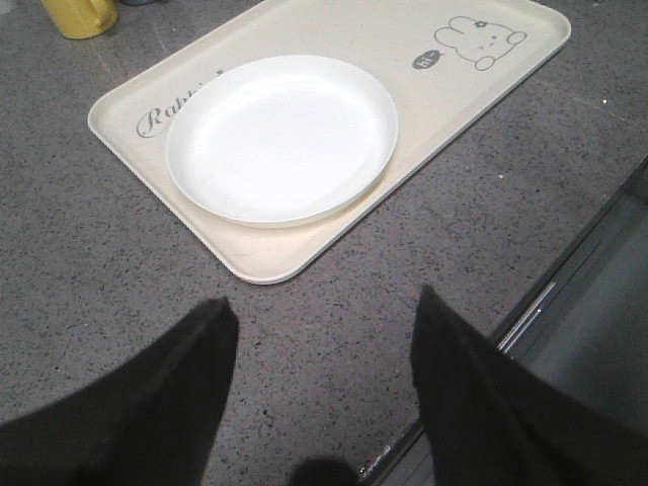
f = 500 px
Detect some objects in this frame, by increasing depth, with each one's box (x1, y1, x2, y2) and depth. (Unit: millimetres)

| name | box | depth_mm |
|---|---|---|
| white plate | [166, 55, 398, 227] | 408 |
| cream tray | [88, 0, 570, 285] | 444 |

